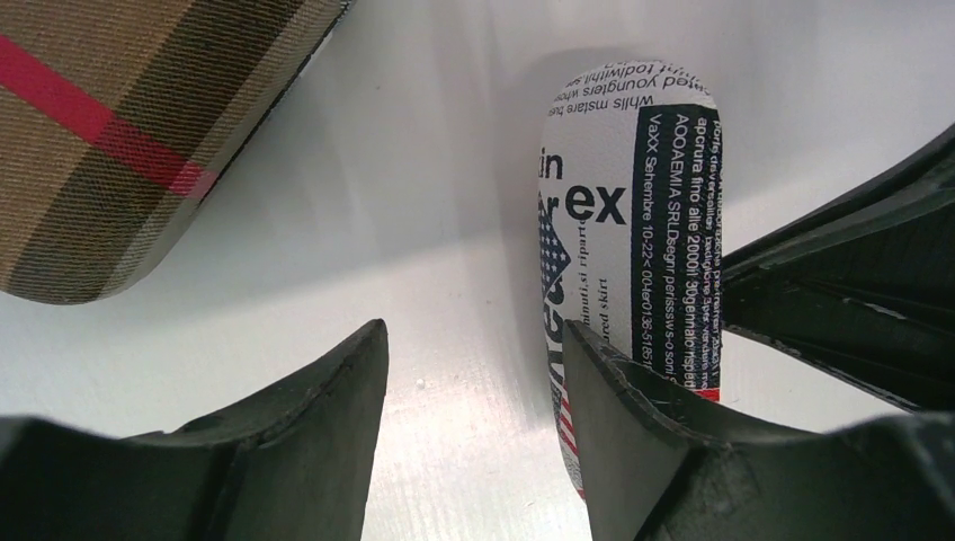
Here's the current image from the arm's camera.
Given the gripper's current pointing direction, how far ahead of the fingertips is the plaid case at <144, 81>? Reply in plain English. Moving straight along its axis, the tool tip reaches the level of the plaid case at <144, 81> after 28 mm.
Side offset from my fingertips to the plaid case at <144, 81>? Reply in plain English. Seen from the wrist camera, the plaid case at <144, 81> is offset from the fingertips by 79 mm to the left.
